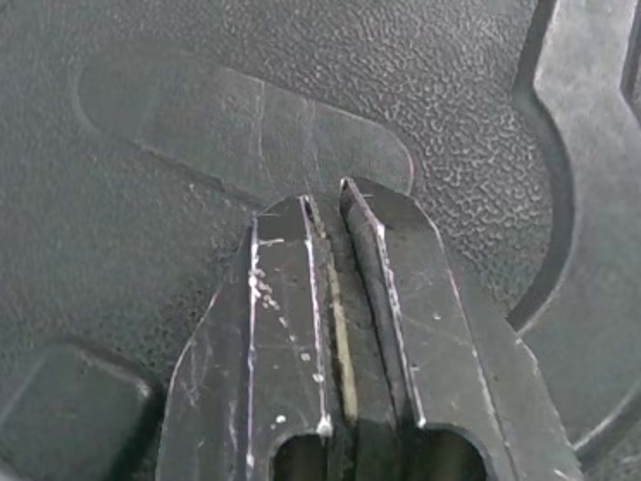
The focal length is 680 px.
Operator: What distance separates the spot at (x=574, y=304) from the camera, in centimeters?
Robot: 11.0 cm
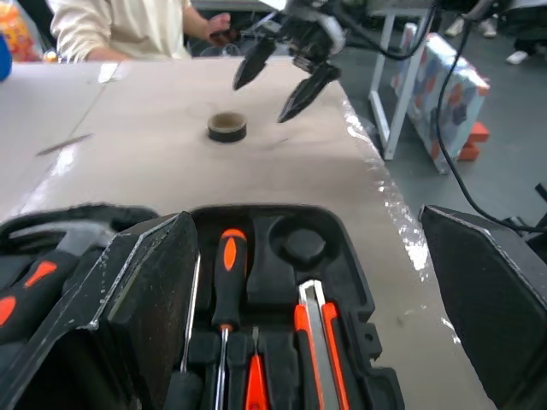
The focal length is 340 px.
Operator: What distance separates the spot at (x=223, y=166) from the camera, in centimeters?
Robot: 36.3 cm
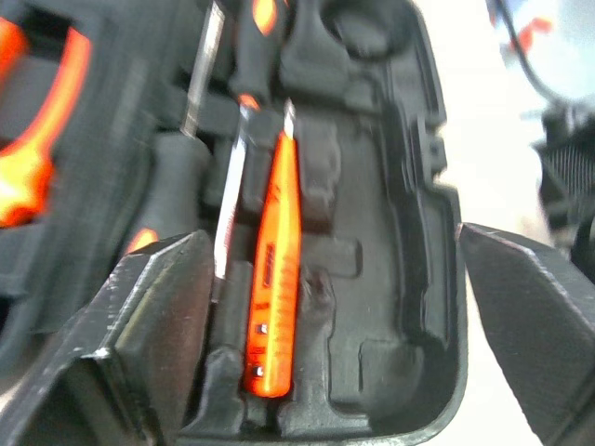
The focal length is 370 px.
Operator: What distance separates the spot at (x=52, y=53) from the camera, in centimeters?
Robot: 15.3 cm
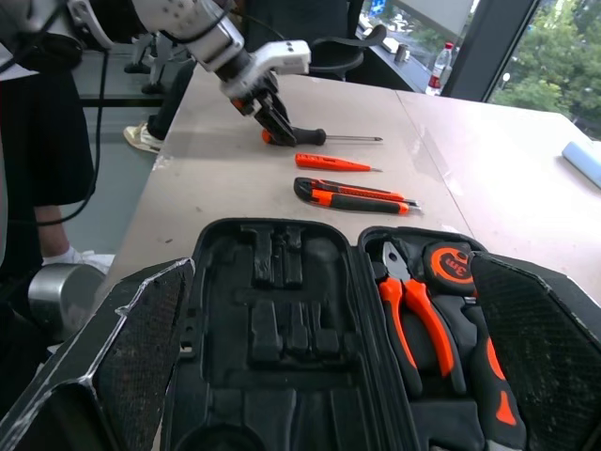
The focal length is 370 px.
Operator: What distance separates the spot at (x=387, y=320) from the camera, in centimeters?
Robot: 29.8 cm
